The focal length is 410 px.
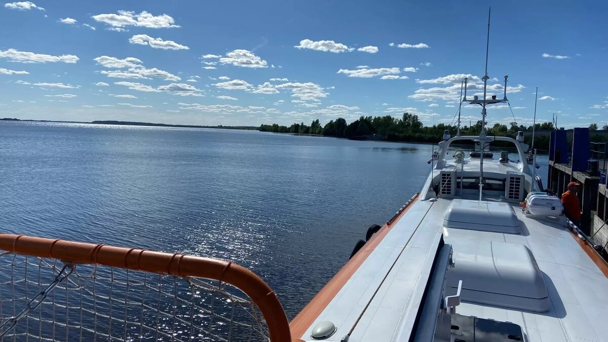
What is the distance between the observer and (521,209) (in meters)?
11.3

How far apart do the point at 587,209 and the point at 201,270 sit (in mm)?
20847

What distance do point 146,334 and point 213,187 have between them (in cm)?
1909

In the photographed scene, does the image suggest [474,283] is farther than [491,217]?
No

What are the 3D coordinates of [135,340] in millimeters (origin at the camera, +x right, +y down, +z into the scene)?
(-3828, 3833, 9180)

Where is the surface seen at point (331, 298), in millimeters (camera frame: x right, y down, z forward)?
(393, 1850, 5871)

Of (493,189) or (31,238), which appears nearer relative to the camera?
(31,238)

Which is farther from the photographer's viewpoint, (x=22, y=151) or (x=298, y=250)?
(x=22, y=151)

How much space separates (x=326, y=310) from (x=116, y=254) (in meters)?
3.59

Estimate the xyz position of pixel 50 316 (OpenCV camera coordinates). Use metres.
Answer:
(-6.44, 3.71, 10.30)

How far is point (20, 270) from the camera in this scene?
1236 cm

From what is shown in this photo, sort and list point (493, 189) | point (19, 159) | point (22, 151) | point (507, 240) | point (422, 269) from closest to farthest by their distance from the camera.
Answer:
point (422, 269)
point (507, 240)
point (493, 189)
point (19, 159)
point (22, 151)

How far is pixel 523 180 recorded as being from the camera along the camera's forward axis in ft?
40.1

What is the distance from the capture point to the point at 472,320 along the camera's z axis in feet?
16.9

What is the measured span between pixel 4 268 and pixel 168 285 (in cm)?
600

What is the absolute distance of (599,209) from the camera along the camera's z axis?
54.2ft

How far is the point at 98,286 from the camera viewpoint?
38.0 feet

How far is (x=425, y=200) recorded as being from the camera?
1260cm

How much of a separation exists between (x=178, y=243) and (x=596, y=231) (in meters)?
16.1

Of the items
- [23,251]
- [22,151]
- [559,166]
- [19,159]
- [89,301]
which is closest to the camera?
[23,251]

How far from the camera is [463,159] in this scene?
1400cm

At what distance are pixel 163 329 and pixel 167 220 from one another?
9.62m

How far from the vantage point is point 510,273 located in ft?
19.0
